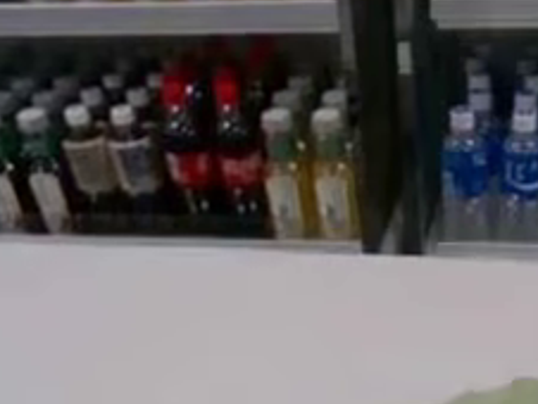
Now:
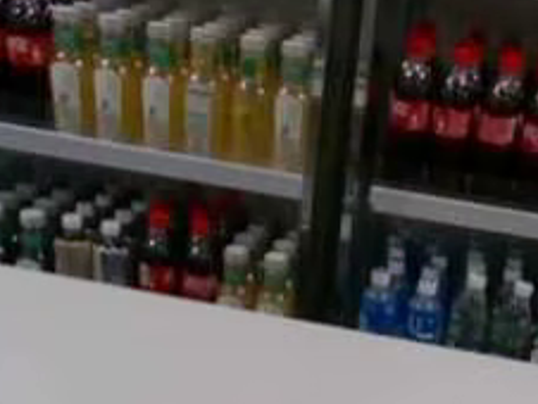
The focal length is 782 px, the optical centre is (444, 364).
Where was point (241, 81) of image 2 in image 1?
out of view
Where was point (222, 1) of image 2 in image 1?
out of view
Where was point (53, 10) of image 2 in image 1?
out of view
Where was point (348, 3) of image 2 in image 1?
out of view
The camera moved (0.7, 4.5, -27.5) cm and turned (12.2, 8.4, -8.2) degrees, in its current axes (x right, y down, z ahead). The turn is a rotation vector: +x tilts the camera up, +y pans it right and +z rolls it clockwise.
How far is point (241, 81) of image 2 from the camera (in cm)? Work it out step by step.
Match in image 1: out of view, so can't triangulate
Estimated depth ≈ 125.3 cm
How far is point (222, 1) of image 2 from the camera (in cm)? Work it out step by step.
Match in image 1: out of view, so can't triangulate
Estimated depth ≈ 146.0 cm
